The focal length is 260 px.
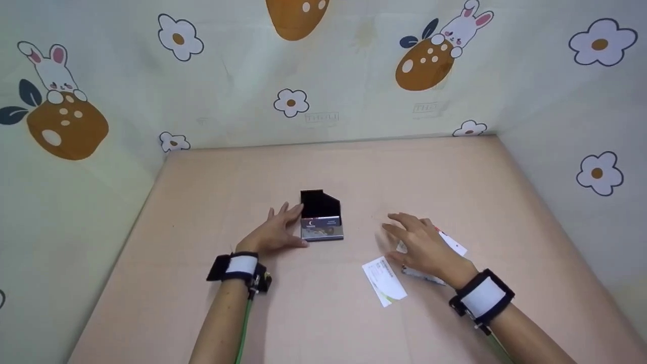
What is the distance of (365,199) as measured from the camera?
0.657m

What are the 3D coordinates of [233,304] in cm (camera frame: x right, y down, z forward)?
(-14.7, 19.3, 41.1)

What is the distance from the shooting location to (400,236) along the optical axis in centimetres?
49.9

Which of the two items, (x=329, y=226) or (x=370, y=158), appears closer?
(x=329, y=226)

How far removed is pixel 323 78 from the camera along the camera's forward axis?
618 millimetres

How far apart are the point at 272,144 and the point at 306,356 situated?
555mm

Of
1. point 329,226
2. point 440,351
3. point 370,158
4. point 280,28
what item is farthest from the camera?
point 370,158

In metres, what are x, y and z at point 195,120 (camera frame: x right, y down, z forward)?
(-0.358, -0.161, 0.712)

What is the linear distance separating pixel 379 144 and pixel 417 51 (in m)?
0.279

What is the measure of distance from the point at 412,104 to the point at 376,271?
1.438 feet

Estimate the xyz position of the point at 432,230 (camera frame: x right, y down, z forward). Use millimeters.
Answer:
(200, 95, 504)

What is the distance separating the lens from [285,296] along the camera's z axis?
52.2cm

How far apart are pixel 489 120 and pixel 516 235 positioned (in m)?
0.337

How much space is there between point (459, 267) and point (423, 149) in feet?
1.360

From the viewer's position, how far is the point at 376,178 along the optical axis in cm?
69.3

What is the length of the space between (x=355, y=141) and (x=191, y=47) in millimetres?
478

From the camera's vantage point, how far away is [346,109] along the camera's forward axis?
701 mm

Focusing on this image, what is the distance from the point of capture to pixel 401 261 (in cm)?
49.8

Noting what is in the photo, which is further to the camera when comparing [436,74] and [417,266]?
[436,74]

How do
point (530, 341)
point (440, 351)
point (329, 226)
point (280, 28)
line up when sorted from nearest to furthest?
point (530, 341), point (440, 351), point (280, 28), point (329, 226)

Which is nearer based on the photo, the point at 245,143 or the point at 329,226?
the point at 329,226

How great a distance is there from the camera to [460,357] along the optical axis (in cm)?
44.6

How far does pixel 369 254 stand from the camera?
569 mm
